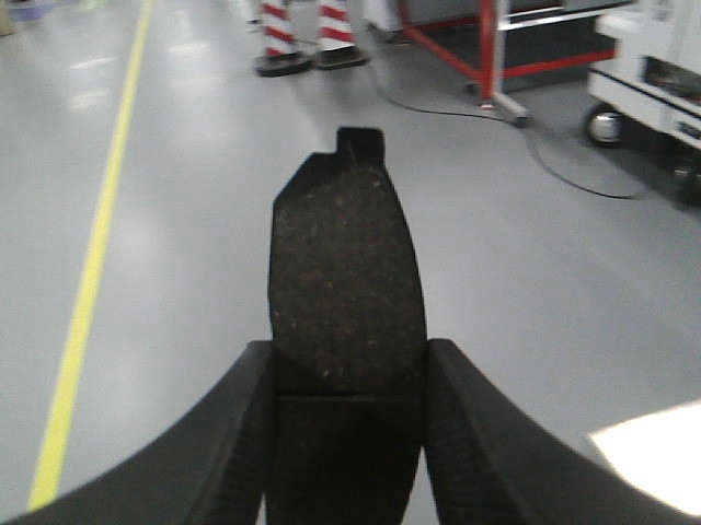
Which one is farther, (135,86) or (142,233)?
(135,86)

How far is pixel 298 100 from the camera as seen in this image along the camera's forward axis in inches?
125.74

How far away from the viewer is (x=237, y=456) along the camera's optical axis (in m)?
0.081

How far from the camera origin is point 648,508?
6.5cm

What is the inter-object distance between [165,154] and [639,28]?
6.942ft

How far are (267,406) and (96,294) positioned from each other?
1899mm

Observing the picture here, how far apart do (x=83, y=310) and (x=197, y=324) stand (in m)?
0.407

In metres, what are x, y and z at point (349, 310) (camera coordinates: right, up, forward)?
(0.000, -0.014, 0.118)

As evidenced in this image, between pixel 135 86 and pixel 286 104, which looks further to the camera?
pixel 135 86

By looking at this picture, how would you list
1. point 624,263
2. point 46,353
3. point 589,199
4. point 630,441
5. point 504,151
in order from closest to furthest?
1. point 630,441
2. point 46,353
3. point 624,263
4. point 589,199
5. point 504,151

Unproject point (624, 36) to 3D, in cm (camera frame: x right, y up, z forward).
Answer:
(102.6, 78.1, 203.2)

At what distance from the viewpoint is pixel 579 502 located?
6.6 centimetres

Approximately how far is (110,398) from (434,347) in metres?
1.519

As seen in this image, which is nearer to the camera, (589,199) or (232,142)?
(589,199)

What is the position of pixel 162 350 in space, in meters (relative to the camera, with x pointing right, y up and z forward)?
(-0.539, -0.304, 1.570)

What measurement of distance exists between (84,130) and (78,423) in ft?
7.079

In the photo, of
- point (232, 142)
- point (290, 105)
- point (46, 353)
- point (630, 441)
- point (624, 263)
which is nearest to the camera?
point (630, 441)

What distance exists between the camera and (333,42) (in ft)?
11.872

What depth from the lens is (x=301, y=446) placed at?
117mm

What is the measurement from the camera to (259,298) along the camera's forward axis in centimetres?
172.3

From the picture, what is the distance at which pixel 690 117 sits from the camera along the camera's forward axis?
183.1 cm

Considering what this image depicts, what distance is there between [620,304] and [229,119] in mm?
2228

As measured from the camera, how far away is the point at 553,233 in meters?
1.891
